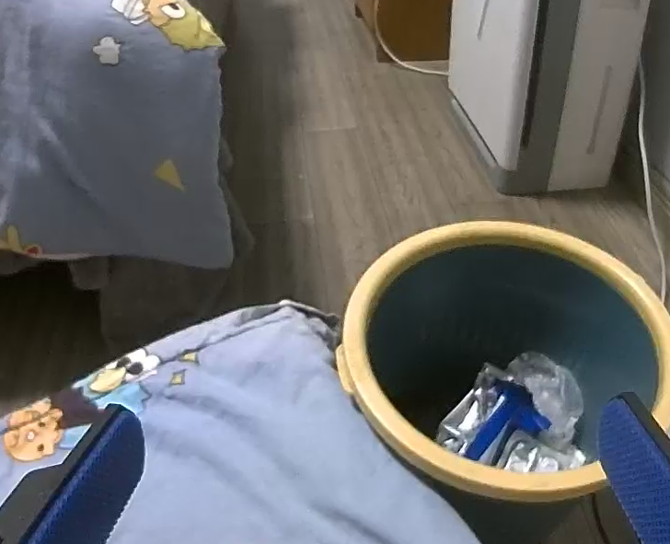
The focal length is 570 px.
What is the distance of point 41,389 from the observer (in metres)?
0.689

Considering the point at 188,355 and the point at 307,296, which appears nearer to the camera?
the point at 188,355

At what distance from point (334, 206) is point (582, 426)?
0.588 meters

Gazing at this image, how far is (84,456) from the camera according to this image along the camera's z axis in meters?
0.091

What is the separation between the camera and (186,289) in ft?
2.433

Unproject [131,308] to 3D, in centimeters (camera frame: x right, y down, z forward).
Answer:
(-26.8, 5.0, 71.1)

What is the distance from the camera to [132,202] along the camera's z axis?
566mm

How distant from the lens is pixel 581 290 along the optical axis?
476 millimetres

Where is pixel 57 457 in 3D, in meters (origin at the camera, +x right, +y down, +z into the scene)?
(-0.206, 0.137, 0.368)

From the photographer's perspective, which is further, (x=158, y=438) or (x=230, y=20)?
(x=230, y=20)

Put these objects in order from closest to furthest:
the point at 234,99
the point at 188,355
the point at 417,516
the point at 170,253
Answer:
the point at 417,516
the point at 188,355
the point at 170,253
the point at 234,99

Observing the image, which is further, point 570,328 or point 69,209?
point 69,209

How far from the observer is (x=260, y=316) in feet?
1.533

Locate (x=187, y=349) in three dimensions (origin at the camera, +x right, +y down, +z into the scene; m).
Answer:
(-0.115, 0.061, 0.430)

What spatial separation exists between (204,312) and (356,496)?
492 mm

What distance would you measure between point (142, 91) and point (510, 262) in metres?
0.386

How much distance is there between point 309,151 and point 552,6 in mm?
549

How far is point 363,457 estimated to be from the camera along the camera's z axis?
0.358 metres

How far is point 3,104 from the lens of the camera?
19.82 inches

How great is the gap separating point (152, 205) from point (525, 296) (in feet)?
1.271

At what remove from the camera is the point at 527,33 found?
2.579ft

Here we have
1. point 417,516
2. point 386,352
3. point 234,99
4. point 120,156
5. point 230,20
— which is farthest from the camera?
point 230,20

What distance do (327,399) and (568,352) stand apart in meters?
0.262
